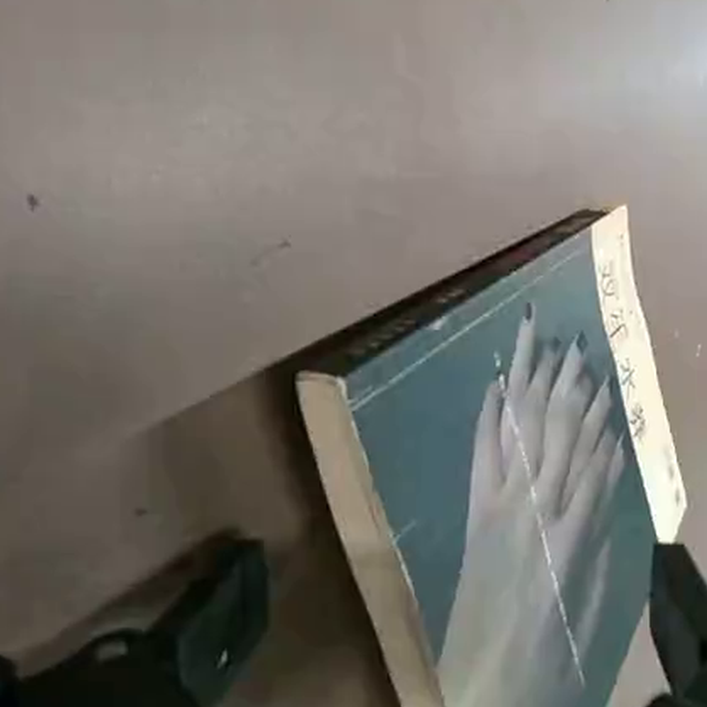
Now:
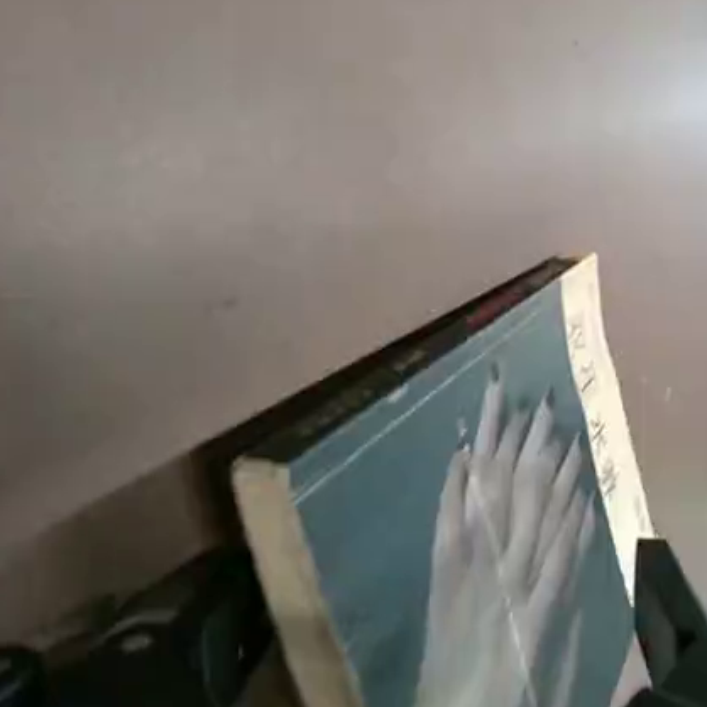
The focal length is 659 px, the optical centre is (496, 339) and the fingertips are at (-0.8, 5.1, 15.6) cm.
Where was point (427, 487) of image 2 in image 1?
[465, 412]
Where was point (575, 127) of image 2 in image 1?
[607, 82]
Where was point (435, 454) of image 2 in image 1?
[473, 382]
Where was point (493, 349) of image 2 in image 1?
[526, 289]
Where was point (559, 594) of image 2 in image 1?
[588, 521]
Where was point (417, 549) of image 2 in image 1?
[458, 466]
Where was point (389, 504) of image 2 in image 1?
[432, 422]
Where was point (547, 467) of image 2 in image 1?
[577, 403]
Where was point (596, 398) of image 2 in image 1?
[625, 344]
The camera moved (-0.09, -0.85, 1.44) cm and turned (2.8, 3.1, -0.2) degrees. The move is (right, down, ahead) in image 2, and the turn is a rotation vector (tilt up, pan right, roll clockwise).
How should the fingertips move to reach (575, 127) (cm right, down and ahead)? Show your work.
Match in image 1: (607, 82)
Lens distortion: small
Without the rotation = (607, 82) rotated by (-2.8, -3.1, 0.2) degrees = (570, 121)
Disparity in y = 121 - 127 = -6 px, too small to triangulate
Depth ~ 32.8 cm
Right of the camera = (x - centre x) * depth / focal length = (575 - 496) * 32.8 / 659 = 3.9 cm
Down from the camera = (y - centre y) * depth / focal length = (127 - 339) * 32.8 / 659 = -10.6 cm
From the fingertips = (right, down, depth) - fingertips = (3.9, -10.6, 32.8) - (-0.8, 5.1, 15.6) = (4.7, -15.7, 17.2) cm
If I closed now, would that point be between the fingertips? no
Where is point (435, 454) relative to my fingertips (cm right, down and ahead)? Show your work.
Match in image 1: (473, 382)
Lens distortion: small
Without the rotation = (473, 382) rotated by (-2.8, -3.1, 0.2) degrees = (437, 415)
Disparity in y = 415 - 454 = -39 px
Pixels from centre = 415 - 339 = 76 px
Depth = (focal length * move down - pixels from centre * move ahead) / disparity = (659 * (-0.85) - 76 * 1.44) / (-39) = (-560.15 - 109.44) / (-39) = -669.59 / (-39) = 17.2 cm
Right of the camera = (x - centre x) * depth / focal length = (435 - 496) * 17.2 / 659 = -1.6 cm
Down from the camera = (y - centre y) * depth / focal length = (454 - 339) * 17.2 / 659 = 3.0 cm
From the fingertips = (right, down, depth) - fingertips = (-1.6, 3.0, 17.2) - (-0.8, 5.1, 15.6) = (-0.8, -2.1, 1.6) cm
If I closed now, would that point be between the fingertips? no
